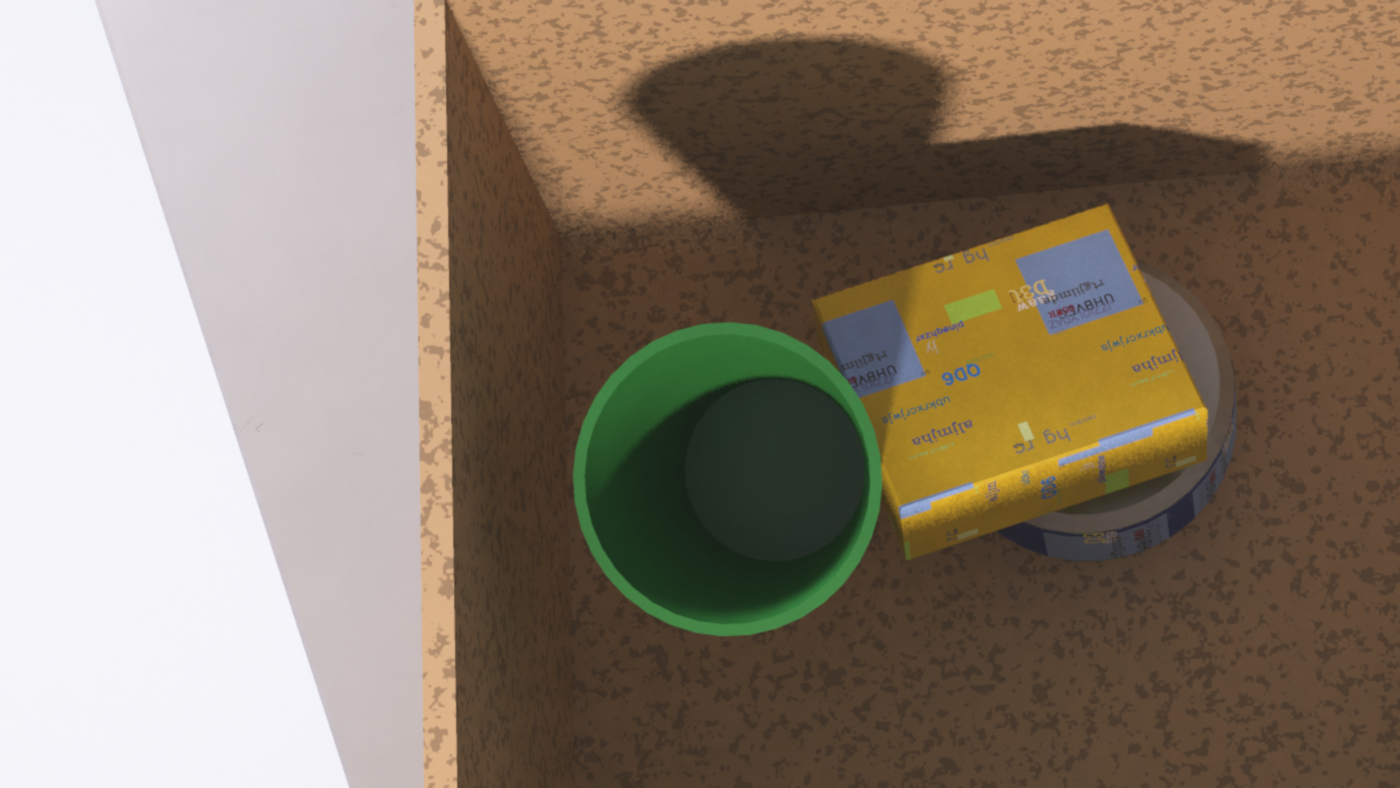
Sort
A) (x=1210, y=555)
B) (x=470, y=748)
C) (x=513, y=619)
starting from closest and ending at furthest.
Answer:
(x=470, y=748)
(x=513, y=619)
(x=1210, y=555)

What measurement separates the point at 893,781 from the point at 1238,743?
98mm

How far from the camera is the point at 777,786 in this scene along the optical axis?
42.93 inches

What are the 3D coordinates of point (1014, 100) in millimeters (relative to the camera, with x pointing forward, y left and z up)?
(1079, -89, 83)

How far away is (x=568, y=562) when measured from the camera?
112.1cm

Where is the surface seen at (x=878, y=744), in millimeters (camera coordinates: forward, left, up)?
(1090, -51, -100)

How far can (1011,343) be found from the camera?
104.9 centimetres

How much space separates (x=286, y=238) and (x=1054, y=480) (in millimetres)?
274

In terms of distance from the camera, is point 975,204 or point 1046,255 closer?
point 1046,255

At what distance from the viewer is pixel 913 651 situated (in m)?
1.098

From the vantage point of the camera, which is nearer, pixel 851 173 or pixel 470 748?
pixel 470 748

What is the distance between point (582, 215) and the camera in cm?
114.5

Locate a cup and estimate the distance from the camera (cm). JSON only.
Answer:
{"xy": [727, 479], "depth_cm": 103.8}

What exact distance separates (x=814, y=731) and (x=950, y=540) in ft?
0.274

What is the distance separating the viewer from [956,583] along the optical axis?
3.619 feet

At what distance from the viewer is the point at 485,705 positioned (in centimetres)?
97.5

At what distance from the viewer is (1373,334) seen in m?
1.110

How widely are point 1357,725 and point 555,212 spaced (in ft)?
0.921
